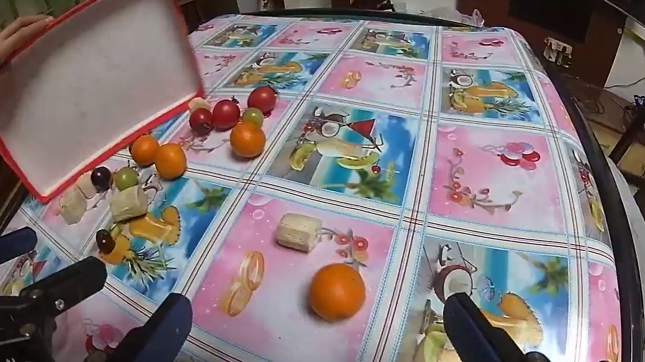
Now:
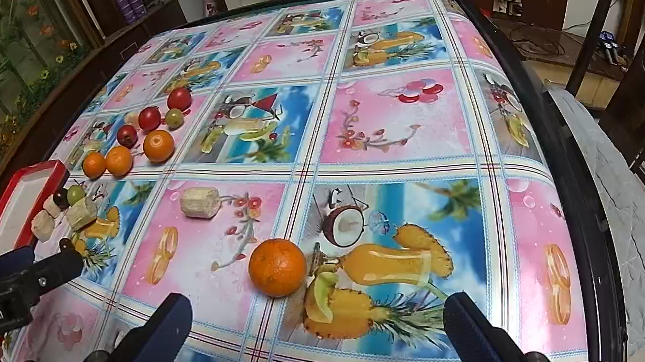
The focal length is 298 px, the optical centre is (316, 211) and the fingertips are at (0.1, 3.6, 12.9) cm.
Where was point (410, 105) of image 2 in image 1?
[511, 168]
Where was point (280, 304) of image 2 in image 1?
[388, 360]
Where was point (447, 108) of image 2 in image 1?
[544, 181]
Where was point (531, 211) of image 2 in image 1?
[601, 294]
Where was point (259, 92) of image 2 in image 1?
[353, 112]
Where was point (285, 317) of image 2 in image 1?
out of view
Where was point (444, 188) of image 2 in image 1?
[541, 263]
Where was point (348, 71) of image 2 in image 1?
[447, 113]
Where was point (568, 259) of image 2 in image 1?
[618, 338]
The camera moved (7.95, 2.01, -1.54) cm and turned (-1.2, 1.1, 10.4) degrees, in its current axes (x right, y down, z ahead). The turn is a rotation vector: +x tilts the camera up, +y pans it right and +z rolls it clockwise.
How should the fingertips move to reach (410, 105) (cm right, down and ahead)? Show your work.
Match in image 1: (511, 168)
Lens distortion: too large to triangulate
Estimated depth ≈ 24.5 cm
Right of the camera ≈ 8.3 cm
Down from the camera ≈ -9.5 cm
From the fingertips = (right, down, depth) - fingertips = (8.3, -9.5, 24.5) - (0.1, 3.6, 12.9) = (8.2, -13.1, 11.6) cm
Between the fingers? no
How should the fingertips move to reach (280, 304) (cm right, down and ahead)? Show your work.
Match in image 1: (388, 360)
Lens distortion: too large to triangulate
Estimated depth ≈ 18.0 cm
Right of the camera ≈ -2.3 cm
Down from the camera ≈ 5.8 cm
From the fingertips = (right, down, depth) - fingertips = (-2.3, 5.8, 18.0) - (0.1, 3.6, 12.9) = (-2.4, 2.2, 5.1) cm
Between the fingers? no
